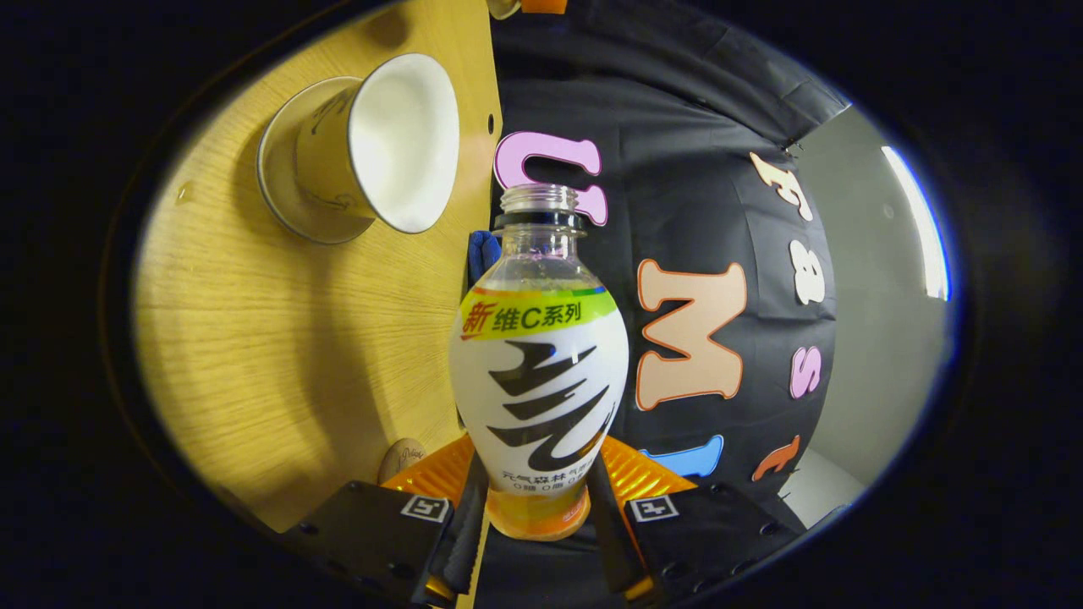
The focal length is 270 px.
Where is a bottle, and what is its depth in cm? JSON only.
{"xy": [539, 337], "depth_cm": 7.3}
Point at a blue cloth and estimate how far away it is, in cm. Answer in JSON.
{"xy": [483, 250], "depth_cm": 44.0}
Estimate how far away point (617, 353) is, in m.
0.084
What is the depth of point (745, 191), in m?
0.681
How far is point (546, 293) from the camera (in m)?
0.078
